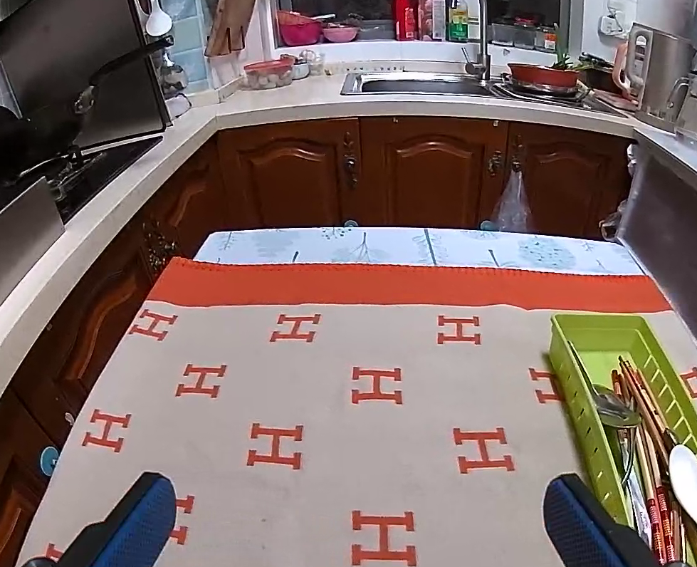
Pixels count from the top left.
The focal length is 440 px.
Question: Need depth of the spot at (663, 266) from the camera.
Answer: 844 mm

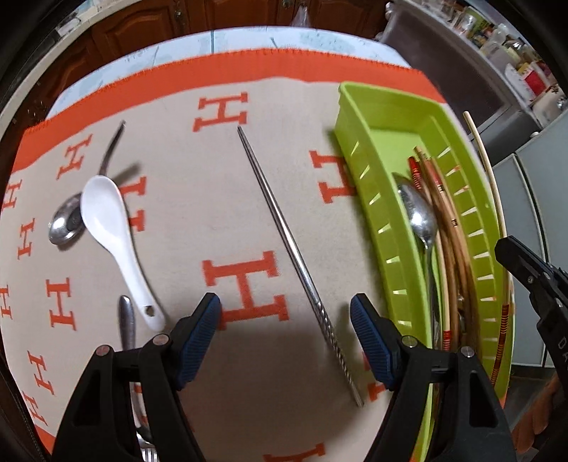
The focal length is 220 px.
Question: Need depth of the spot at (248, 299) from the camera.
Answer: 129 mm

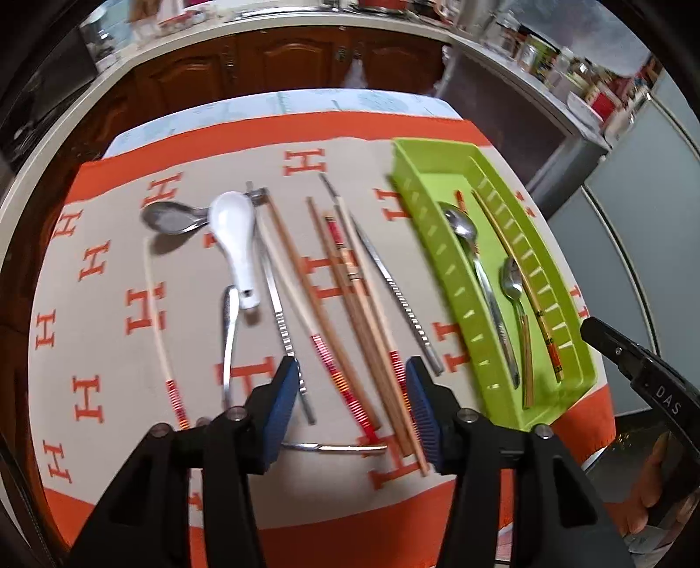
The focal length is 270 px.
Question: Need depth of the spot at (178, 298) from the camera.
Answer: 196 mm

